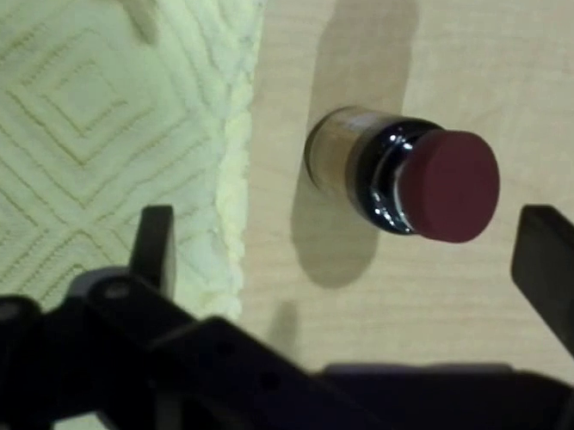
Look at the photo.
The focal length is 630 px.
is the dark red-brown lid over 0.07 m wide
Return a boolean. -> false
Tell me if the bottle is wider than 0.02 m. Return a boolean. -> true
How far into the scene is the dark red-brown lid, counting from the camera? -> 0.217 m
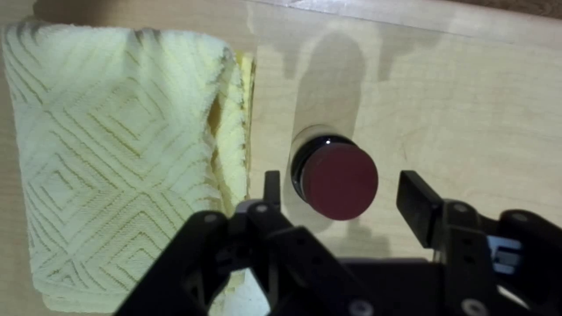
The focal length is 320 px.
is the round dark red lid over 0.02 m wide
Return a boolean. -> true
How far into the scene is the round dark red lid, counting from the camera? -> 0.163 m
